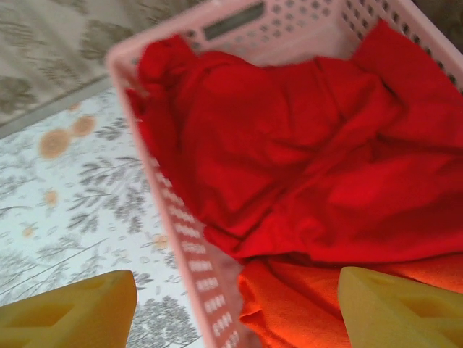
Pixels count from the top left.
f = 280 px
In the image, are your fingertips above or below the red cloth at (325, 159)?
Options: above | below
below
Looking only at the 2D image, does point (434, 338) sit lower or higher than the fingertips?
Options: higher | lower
lower
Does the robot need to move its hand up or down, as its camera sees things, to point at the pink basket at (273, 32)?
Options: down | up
up
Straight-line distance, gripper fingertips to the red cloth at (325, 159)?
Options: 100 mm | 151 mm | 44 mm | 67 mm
151 mm
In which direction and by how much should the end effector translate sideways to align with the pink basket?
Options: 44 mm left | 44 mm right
44 mm right
